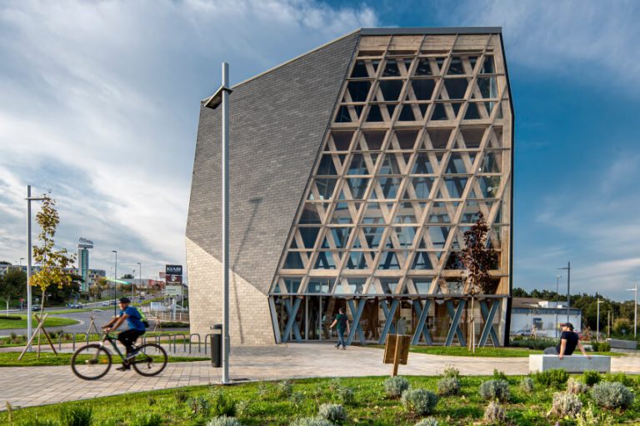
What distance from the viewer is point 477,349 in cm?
2059

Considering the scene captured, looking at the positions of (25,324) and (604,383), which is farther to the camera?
(25,324)

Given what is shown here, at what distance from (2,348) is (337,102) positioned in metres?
21.1

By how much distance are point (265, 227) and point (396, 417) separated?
1807cm

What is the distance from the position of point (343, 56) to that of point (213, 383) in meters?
20.3

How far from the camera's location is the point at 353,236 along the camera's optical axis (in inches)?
937

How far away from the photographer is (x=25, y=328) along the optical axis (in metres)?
37.2

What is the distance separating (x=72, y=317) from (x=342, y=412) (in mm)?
60460

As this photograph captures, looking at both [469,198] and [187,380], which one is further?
[469,198]

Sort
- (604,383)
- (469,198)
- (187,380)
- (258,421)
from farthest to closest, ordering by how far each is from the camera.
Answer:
1. (469,198)
2. (187,380)
3. (604,383)
4. (258,421)

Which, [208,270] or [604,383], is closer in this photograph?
[604,383]

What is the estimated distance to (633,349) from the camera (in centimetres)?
2569

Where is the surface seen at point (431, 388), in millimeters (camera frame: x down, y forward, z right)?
(3910, 9297, 2486)

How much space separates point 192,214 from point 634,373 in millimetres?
23326

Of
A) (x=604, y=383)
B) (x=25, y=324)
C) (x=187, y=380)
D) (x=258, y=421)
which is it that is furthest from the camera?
(x=25, y=324)

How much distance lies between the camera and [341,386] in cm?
827

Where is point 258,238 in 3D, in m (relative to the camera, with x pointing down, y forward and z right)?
(1.46, 24.30, -3.58)

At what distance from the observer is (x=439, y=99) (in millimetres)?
24422

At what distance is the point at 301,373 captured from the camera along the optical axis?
12391 millimetres

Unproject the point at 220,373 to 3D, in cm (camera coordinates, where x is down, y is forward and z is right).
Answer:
(467, 1209, -289)

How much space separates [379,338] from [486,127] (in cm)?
1368

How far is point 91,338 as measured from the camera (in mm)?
22641

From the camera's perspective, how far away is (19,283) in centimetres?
7431
